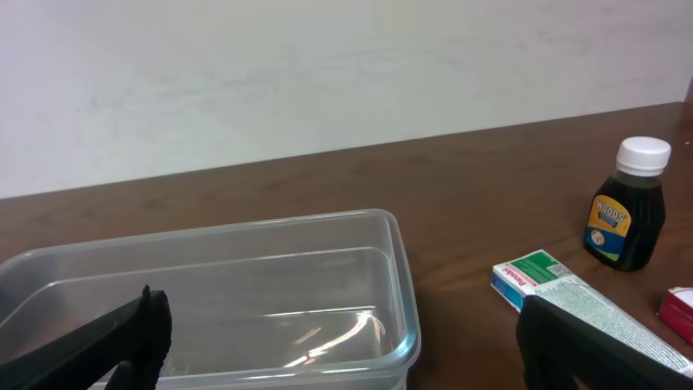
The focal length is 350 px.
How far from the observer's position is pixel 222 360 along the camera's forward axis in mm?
295

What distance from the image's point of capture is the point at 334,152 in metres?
0.605

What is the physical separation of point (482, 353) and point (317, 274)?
147 mm

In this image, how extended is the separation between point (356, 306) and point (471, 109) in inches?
15.29

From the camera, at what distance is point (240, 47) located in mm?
510

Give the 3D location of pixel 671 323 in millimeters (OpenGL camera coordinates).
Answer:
(246, -97, -261)

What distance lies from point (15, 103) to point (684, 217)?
0.904m

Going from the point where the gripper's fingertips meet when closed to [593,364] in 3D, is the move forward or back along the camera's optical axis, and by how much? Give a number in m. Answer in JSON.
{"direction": "back", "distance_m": 0.027}

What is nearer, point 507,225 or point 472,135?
point 507,225

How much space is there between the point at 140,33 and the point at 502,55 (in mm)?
530

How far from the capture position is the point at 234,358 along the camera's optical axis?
0.295 metres

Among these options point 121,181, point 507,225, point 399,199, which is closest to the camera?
point 507,225

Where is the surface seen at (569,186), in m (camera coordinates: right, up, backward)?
(0.271, 0.008, -0.418)

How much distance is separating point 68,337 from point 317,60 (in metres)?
0.505

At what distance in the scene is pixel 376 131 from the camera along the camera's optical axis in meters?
0.577

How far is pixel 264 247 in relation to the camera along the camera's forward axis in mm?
304

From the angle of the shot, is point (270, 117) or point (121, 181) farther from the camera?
point (121, 181)

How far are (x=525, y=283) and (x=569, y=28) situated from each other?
0.415 m

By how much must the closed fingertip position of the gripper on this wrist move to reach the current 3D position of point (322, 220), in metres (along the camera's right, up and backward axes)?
(-0.017, 0.013, -0.194)

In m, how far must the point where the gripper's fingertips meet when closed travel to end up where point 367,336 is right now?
0.212

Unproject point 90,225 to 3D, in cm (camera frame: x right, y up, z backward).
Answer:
(-39.8, -5.1, -54.7)

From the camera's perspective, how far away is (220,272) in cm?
31.5

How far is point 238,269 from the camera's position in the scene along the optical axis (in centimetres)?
31.5

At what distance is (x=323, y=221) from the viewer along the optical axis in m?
0.291

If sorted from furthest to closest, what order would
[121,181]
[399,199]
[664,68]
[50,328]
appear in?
[121,181] > [664,68] > [399,199] > [50,328]

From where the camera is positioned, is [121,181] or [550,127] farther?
[121,181]

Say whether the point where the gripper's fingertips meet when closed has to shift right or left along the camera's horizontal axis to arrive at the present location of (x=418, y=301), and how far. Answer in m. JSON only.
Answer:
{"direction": "right", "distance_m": 0.068}
